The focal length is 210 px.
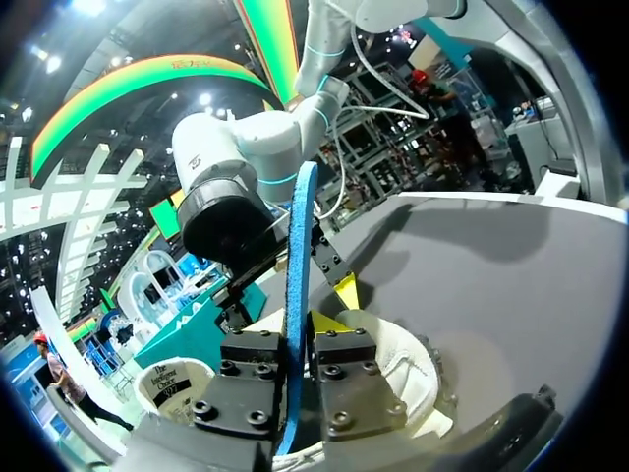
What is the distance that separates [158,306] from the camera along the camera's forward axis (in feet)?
14.026

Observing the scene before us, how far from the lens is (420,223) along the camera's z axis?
43.9cm

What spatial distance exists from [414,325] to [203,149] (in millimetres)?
333

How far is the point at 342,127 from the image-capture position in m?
2.024

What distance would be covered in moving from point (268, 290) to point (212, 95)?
563.6 centimetres

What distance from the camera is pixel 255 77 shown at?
13.703 ft

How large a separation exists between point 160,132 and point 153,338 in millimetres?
6138

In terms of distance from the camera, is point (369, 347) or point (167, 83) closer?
point (369, 347)

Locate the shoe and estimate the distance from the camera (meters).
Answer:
(419, 379), 0.077 meters

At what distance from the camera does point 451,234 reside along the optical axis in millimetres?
309

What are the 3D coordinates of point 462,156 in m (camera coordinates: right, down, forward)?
(2.125, -1.079, 2.121)

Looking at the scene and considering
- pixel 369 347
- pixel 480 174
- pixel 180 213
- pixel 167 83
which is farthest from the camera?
pixel 167 83

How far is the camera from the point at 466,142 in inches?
80.16

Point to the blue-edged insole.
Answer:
(300, 247)

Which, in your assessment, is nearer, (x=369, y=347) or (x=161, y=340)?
(x=369, y=347)

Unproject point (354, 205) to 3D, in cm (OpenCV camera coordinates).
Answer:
(53.1, -34.6, 231.2)

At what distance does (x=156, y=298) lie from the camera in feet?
14.070

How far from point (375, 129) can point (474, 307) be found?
2338mm

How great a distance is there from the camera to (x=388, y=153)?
2078 millimetres
